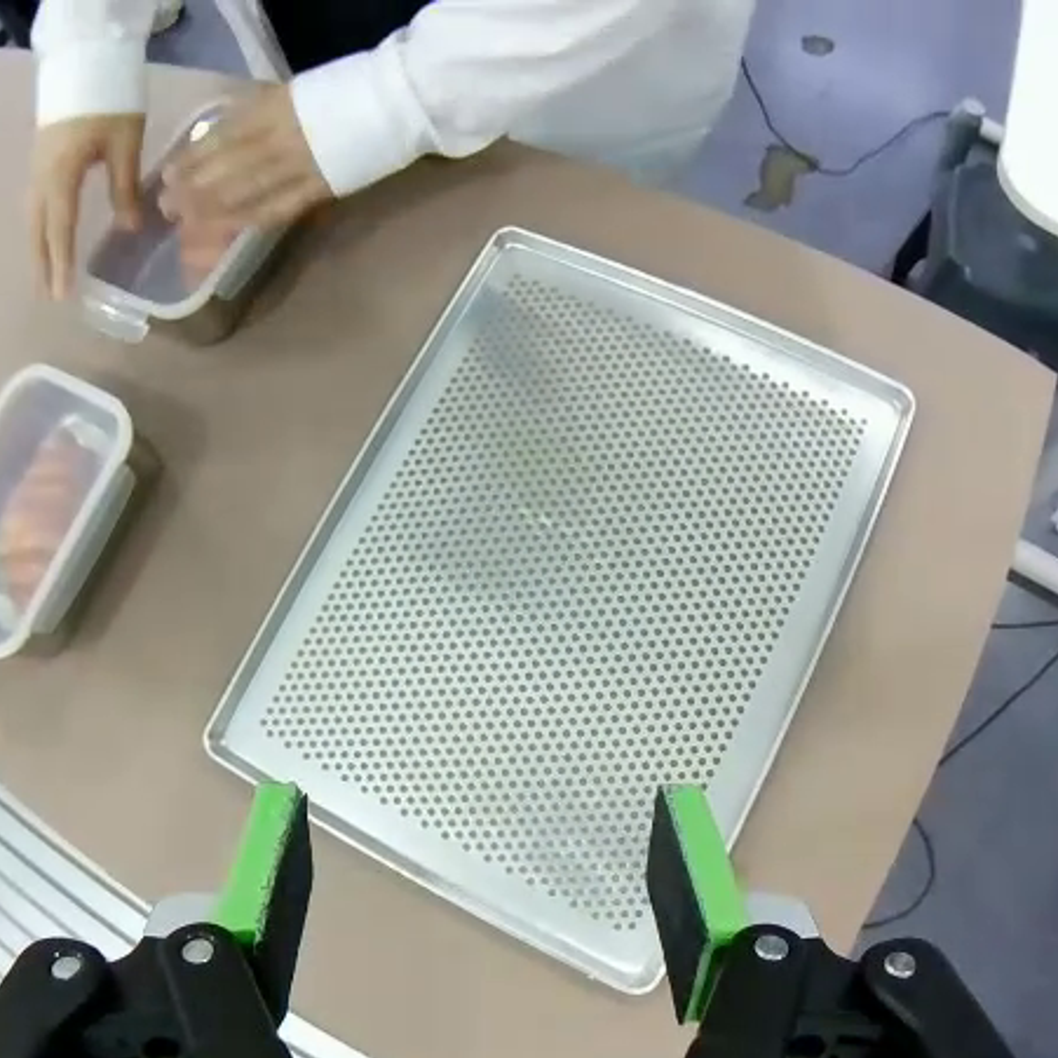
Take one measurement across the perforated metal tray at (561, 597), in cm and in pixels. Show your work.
Real size ≈ 31.0 cm
Edge pixels: (354, 467), (794, 708)
Size in pixels = sqrt((794 - 354)^2 + (708 - 467)^2) = 502 px
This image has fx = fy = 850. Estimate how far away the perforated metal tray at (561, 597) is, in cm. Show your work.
Distance = focal length * real size / size in pixels = 850 * 31.0 / 502 = 52.5 cm
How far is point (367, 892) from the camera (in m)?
0.478
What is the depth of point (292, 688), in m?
0.513
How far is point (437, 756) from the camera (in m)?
0.490
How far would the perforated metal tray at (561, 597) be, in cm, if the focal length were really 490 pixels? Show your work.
Distance = focal length * real size / size in pixels = 490 * 31.0 / 502 = 30.3 cm
